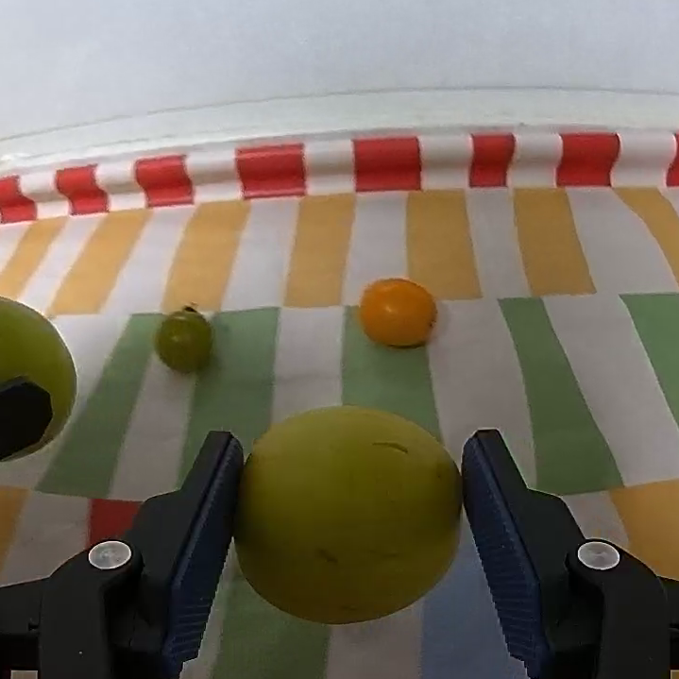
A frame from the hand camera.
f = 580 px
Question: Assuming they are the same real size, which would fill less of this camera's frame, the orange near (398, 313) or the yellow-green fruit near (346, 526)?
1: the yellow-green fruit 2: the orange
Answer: 2

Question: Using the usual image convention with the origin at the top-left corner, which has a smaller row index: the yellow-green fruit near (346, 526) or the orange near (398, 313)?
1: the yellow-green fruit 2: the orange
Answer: 2

